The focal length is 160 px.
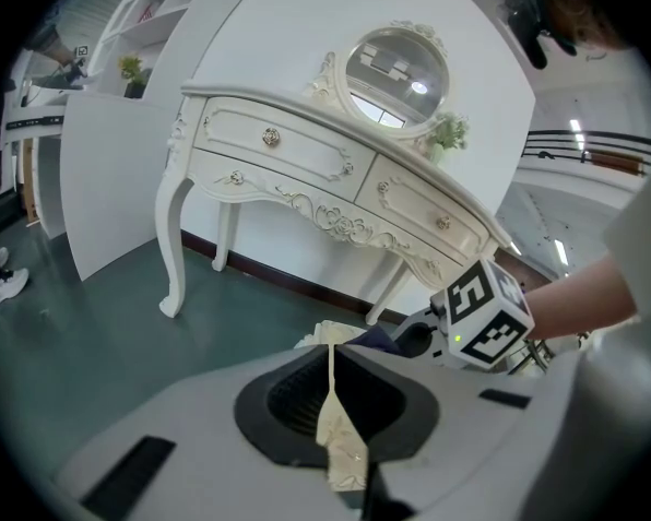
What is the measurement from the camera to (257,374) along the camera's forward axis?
0.207 ft

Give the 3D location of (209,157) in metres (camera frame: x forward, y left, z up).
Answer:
(0.275, 0.249, 0.220)

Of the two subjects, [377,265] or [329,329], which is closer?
[329,329]

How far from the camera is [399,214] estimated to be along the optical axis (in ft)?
1.141

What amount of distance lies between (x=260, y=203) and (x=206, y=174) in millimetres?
489

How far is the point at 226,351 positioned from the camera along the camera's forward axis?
0.525 m

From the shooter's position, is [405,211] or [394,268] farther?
[394,268]

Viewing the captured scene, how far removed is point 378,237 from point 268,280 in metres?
0.742

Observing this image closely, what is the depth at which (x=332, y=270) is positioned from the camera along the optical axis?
91.7 centimetres

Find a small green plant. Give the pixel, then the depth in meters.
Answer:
(449, 130), 0.464 meters

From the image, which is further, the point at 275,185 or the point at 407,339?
the point at 275,185

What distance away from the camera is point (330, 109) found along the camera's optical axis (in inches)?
9.63

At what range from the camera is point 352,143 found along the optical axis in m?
0.291

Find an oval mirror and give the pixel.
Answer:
(398, 74)

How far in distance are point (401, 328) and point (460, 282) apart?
4.74 inches

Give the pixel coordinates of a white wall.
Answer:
(261, 36)

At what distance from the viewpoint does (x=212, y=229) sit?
2.669 feet

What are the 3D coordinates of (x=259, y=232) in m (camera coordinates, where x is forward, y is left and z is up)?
(0.826, 0.349, 0.150)

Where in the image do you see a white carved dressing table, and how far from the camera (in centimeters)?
(305, 173), 31.3 centimeters

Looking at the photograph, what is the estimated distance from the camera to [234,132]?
0.834 ft

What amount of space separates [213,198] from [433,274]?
0.567m
